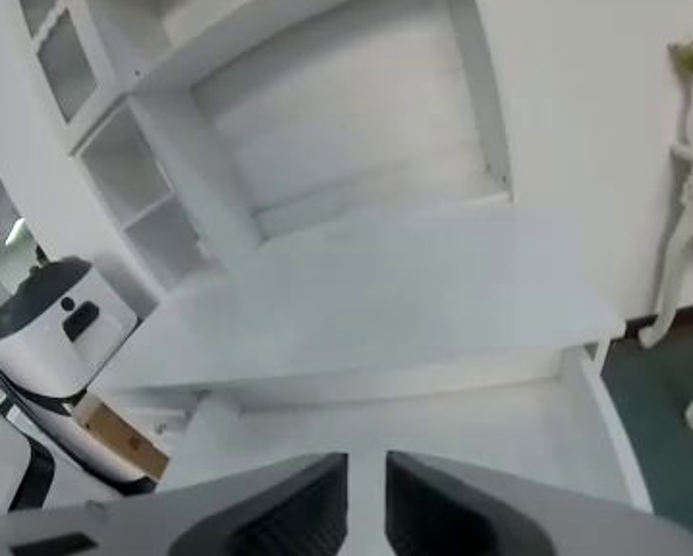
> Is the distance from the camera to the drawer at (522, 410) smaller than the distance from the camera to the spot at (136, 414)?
Yep
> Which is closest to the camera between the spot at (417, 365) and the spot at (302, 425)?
The spot at (417, 365)
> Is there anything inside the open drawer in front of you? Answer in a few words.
No, it's empty.
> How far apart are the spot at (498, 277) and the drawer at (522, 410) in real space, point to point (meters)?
About 0.181 m
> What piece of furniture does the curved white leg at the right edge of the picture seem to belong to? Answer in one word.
Table
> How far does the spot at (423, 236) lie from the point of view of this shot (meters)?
About 0.529 m
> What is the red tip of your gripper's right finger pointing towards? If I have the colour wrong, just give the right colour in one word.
Black
